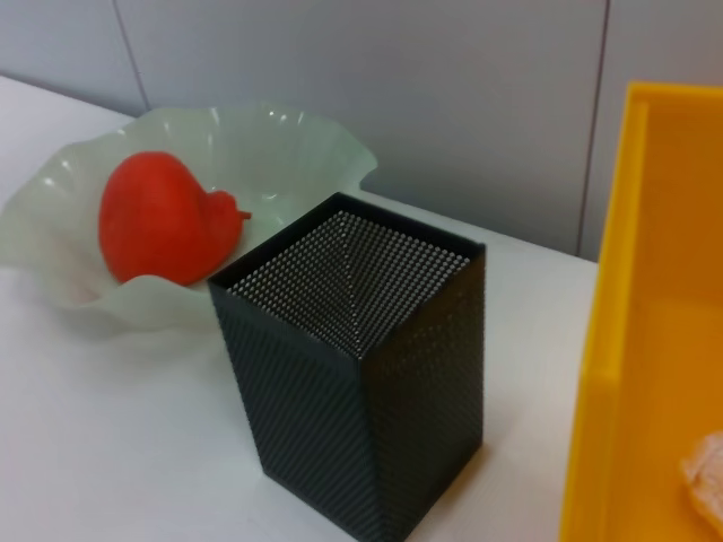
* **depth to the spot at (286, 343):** 22.3cm
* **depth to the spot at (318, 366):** 21.8cm
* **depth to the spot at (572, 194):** 42.3cm
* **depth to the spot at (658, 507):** 27.3cm
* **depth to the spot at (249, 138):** 47.7cm
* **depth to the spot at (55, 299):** 33.4cm
